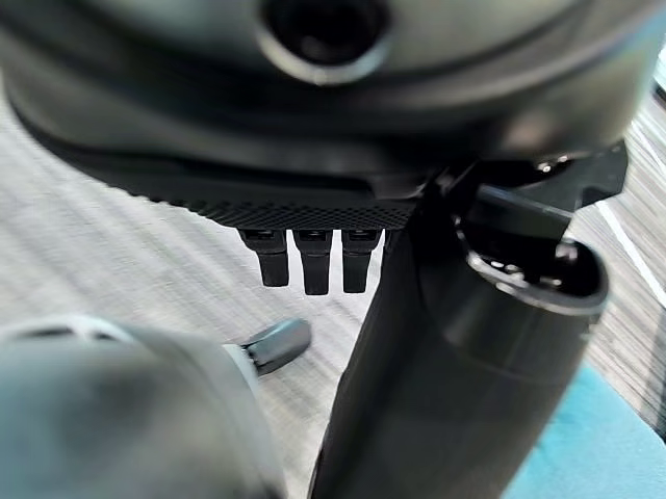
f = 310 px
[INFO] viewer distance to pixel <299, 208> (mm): 77
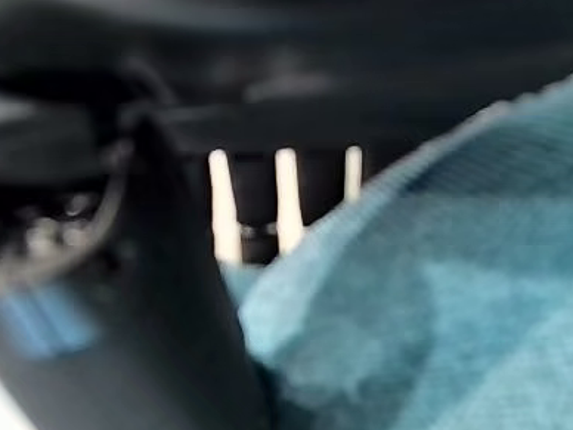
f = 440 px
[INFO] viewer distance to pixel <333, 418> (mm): 90
